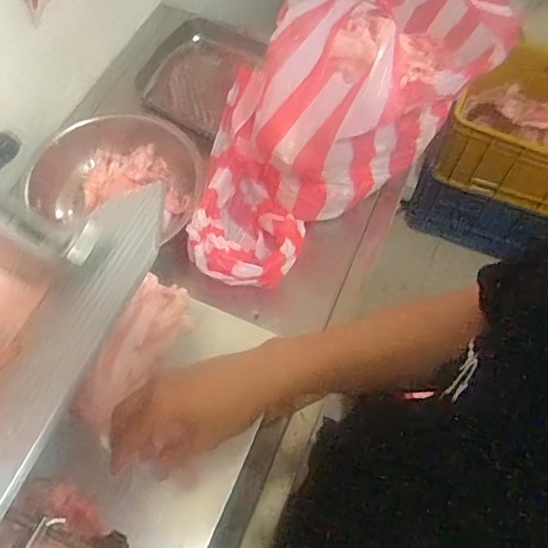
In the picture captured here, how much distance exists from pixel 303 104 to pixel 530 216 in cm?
100.9

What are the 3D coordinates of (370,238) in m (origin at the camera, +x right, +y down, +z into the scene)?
(0.191, -0.072, 1.109)

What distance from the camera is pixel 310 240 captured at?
107.7 cm

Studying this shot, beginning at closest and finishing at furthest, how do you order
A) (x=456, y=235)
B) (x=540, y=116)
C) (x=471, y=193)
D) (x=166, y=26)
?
1. (x=166, y=26)
2. (x=540, y=116)
3. (x=471, y=193)
4. (x=456, y=235)

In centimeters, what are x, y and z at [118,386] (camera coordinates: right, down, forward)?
(-16.9, 12.1, 61.6)

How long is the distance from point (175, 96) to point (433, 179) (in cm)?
79.1

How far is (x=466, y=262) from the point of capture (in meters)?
1.907

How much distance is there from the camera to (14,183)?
2.934 feet

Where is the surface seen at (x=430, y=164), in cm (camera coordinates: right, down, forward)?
(42.1, -29.8, 150.4)

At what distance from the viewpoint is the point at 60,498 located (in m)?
0.510

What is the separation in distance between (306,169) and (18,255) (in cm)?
46.0

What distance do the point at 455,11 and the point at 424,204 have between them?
885mm

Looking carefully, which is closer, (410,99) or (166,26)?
(410,99)

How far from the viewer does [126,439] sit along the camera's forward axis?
49.9cm

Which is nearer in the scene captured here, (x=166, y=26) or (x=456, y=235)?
(x=166, y=26)

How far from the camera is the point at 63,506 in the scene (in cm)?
50.7

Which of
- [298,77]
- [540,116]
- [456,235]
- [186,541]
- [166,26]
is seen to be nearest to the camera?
[186,541]

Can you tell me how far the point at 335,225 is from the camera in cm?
106.4

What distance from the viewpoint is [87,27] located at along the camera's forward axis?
46.47 inches

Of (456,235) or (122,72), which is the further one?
(456,235)

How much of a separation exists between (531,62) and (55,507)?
1.460 m

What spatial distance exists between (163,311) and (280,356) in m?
0.193

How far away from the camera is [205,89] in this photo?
112.0 centimetres
